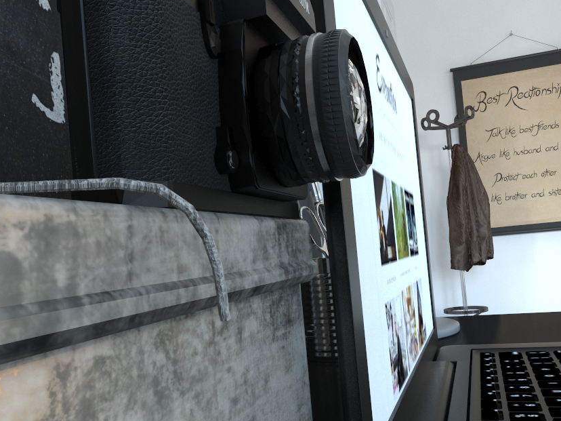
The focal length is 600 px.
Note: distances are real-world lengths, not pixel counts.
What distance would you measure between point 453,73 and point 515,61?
0.38 metres

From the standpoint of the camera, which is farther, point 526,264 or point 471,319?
point 526,264

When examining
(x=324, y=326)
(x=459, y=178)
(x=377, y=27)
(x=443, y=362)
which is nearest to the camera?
(x=377, y=27)

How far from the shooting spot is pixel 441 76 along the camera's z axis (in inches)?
164

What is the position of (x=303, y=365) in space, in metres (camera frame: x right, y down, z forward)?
(0.01, 0.06, 0.23)

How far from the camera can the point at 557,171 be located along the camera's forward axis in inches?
153

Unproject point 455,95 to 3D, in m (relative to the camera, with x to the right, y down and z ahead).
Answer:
(1.16, -0.76, 4.08)

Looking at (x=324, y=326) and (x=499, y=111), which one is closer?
(x=324, y=326)

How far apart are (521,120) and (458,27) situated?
0.76 m

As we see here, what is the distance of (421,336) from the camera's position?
522mm

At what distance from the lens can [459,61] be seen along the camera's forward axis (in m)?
4.12

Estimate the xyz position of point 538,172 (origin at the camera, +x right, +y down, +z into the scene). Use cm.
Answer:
(164, -24, 391)

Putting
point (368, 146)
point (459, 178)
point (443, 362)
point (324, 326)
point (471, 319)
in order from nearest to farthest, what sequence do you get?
point (368, 146) < point (443, 362) < point (324, 326) < point (471, 319) < point (459, 178)

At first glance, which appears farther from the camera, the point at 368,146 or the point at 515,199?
the point at 515,199

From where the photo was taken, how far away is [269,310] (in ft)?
0.66

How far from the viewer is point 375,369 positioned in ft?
0.98

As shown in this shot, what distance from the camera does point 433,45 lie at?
4180 millimetres

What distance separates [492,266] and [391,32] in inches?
64.9

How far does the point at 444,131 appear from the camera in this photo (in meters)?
4.13

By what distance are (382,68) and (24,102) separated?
0.33 m

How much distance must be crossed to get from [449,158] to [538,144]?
2.24ft

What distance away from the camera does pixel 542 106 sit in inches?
154

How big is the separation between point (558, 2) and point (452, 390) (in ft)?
13.5
